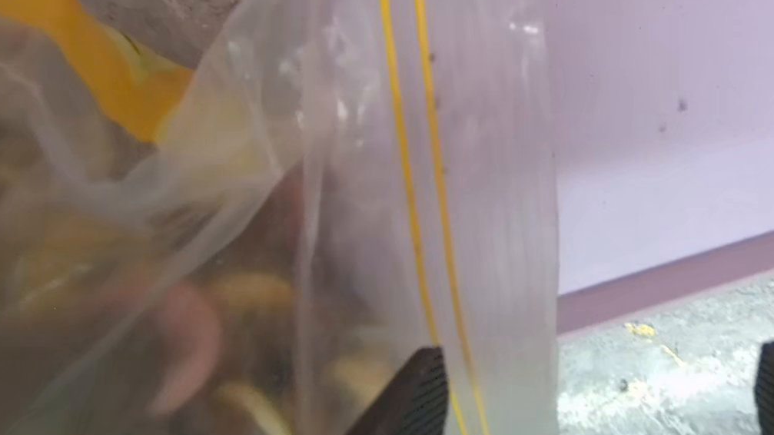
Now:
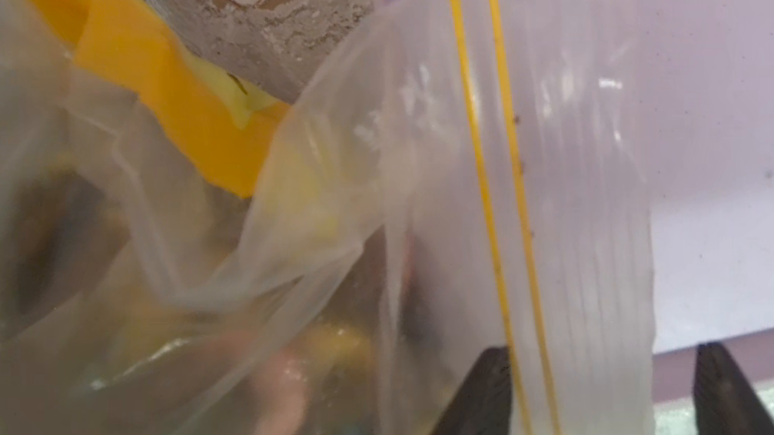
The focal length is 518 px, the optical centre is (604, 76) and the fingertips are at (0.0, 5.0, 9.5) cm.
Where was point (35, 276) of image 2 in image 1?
out of view
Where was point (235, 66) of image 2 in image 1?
[130, 30]
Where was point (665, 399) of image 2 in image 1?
[568, 330]
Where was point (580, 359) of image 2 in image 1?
[490, 295]
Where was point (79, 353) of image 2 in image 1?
out of view
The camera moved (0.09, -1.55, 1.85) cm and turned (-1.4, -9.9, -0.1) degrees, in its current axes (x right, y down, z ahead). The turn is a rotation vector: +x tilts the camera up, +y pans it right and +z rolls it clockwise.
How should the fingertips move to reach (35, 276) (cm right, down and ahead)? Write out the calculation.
Same point in image 1: out of view, so can't triangulate
Estimated depth ≈ 12.2 cm
Right of the camera ≈ -13.4 cm
Down from the camera ≈ 4.4 cm
Offset = (right, down, depth) - fingertips = (-13.4, 4.4, 12.2) - (0.0, 5.0, 9.5) = (-13.4, -0.6, 2.7) cm
If I closed now, would that point be between the fingertips? no
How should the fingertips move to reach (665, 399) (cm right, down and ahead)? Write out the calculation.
Same point in image 1: (568, 330)
Lens distortion: small
Without the rotation = (568, 330) rotated by (1.4, 9.9, 0.1) degrees = (657, 315)
Disparity in y = 315 - 399 = -84 px
Pixels from centre = 315 - 76 = 239 px
Depth = (focal length · move down - pixels from centre · move ahead) / disparity = (518 · (-1.55) - 239 · 1.85) / (-84) = (-802.9 - 442.15) / (-84) = -1245.05 / (-84) = 14.8 cm
Right of the camera ≈ 1.7 cm
Down from the camera ≈ 8.6 cm
Offset = (right, down, depth) - fingertips = (1.7, 8.6, 14.8) - (0.0, 5.0, 9.5) = (1.7, 3.6, 5.3) cm
If I closed now, would that point be between the fingertips? no
